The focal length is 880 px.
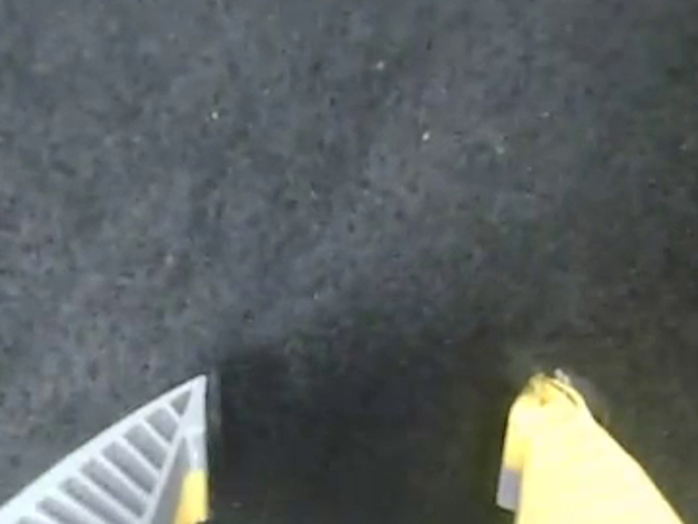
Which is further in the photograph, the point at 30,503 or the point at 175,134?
the point at 175,134

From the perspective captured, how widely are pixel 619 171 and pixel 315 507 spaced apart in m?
0.07

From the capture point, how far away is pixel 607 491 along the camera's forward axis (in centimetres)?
10.8

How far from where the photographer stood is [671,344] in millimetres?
132

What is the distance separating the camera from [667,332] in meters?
0.13

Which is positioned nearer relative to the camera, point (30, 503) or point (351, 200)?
point (30, 503)

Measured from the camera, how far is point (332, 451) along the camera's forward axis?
0.430 feet

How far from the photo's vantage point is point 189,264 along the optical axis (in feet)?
0.40

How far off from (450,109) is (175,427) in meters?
0.06

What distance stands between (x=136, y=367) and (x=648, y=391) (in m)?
0.07

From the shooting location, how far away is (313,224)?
12.2cm

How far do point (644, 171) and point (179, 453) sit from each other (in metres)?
0.07

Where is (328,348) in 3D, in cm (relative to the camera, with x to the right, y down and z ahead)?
(-0.3, 1.2, 12.7)

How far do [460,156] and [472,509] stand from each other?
5.4 cm

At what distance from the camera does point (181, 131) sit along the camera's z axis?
0.384ft

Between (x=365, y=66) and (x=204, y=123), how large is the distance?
0.02 meters

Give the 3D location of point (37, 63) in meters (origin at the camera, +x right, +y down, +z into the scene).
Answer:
(-0.041, -0.026, 0.113)

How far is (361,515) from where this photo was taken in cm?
13.4

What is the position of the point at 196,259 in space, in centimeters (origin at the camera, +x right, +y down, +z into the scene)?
(-2.1, 0.0, 12.2)

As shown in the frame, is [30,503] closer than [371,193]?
Yes

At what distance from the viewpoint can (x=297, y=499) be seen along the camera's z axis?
0.13 m
